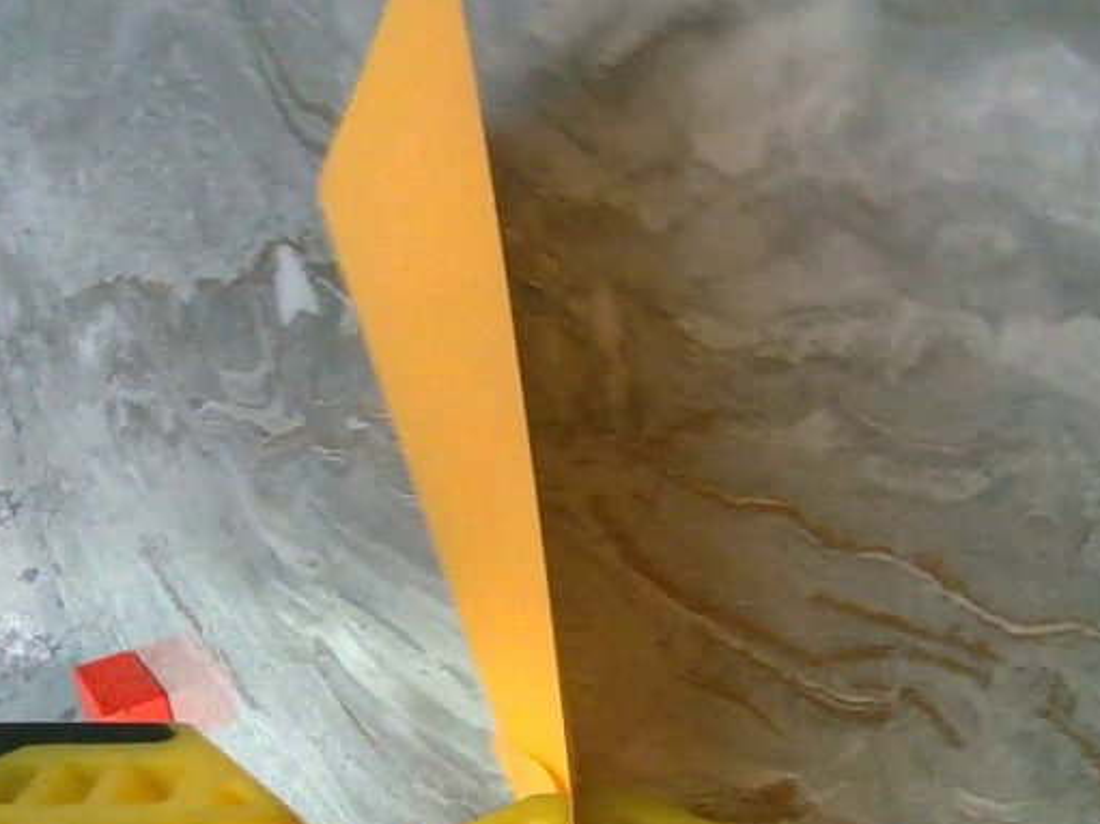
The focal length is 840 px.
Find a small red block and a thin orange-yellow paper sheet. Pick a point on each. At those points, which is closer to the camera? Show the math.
Small red block: pixel (121, 693), depth: about 40.8 cm
Thin orange-yellow paper sheet: pixel (407, 205), depth: about 14.3 cm
Comparison: 14.3 < 40.8
Closer to the camera: thin orange-yellow paper sheet
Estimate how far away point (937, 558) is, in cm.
8.9
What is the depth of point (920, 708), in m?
0.10
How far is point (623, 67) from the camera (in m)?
0.10
